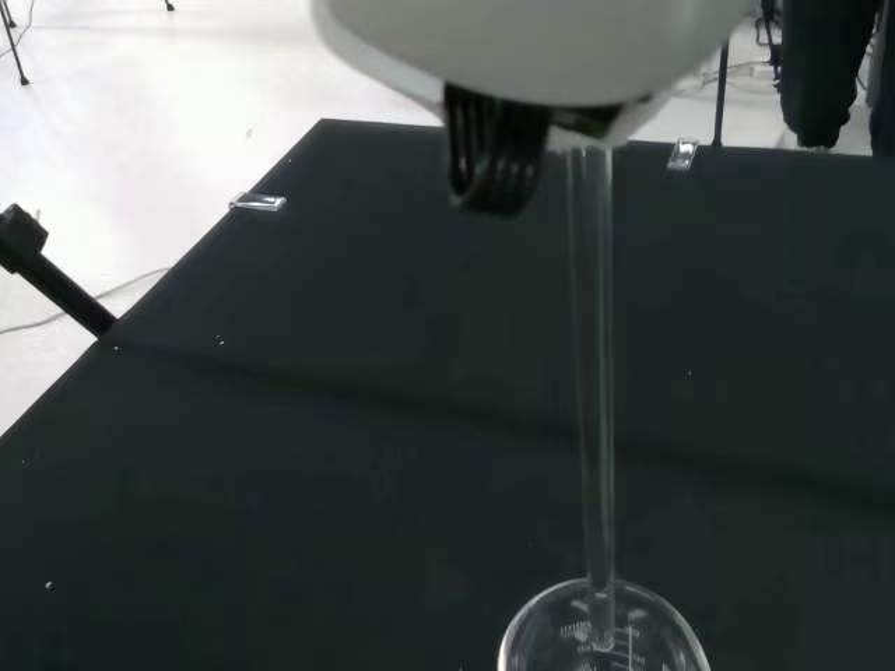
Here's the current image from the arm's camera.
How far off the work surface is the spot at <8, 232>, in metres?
0.081 m.
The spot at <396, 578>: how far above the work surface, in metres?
0.000 m.
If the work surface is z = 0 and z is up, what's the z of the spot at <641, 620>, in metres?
0.083 m.
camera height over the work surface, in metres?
0.366 m.
